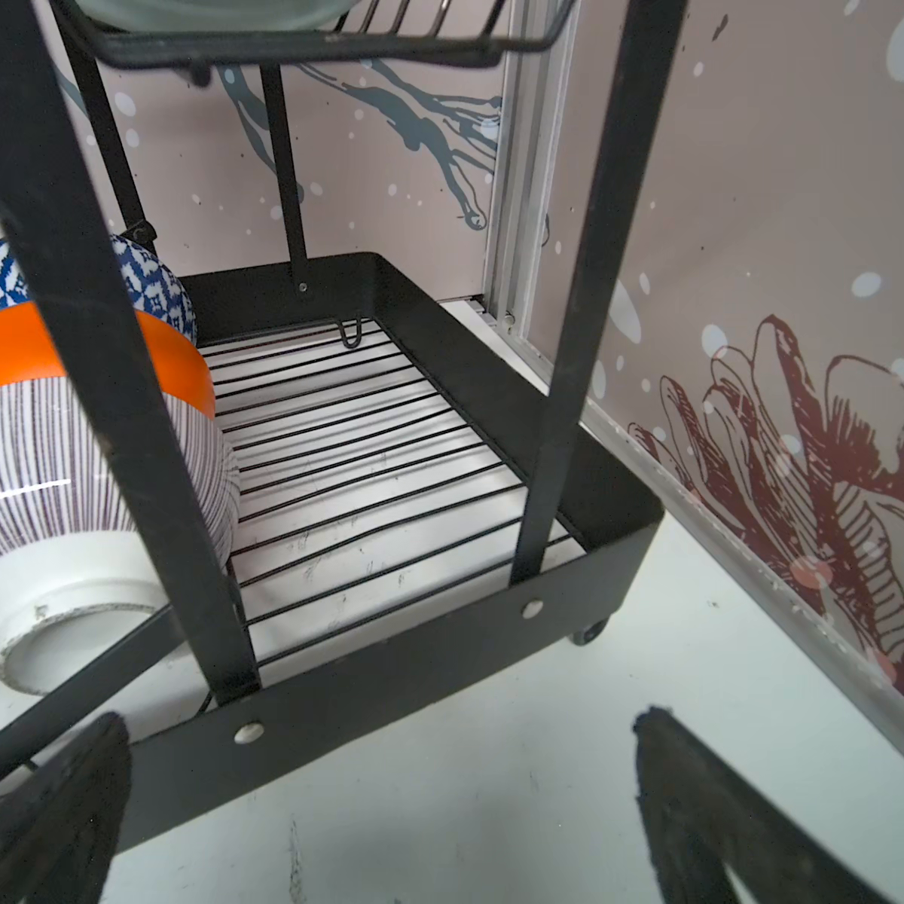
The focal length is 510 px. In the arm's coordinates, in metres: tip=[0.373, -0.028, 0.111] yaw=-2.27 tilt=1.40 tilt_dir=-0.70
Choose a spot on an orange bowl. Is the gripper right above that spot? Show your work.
Orange bowl: pixel (1, 352)
Spot straight below the gripper: below the image
Offset right in the image ≈ -0.134 m
Offset up in the image ≈ 0.120 m
Image right, in the arm's axes = (cos(yaw), sin(yaw)) = (cos(-2.27), sin(-2.27)) = (-0.644, -0.765)
Image up, in the arm's axes = (-sin(yaw), cos(yaw)) = (0.765, -0.644)
Move = offset right × image right + offset up × image up = -0.134 × (-0.644, -0.765) + 0.120 × (0.765, -0.644) = (0.178, 0.025) m
Target = tip + move = (0.373, -0.028) + (0.178, 0.025) = (0.551, -0.003) m
Distance to move = √(0.178² + 0.025²) = 0.180 m
Lined up (within 0.02 m)? 0.180 ≥ 0.02, so no
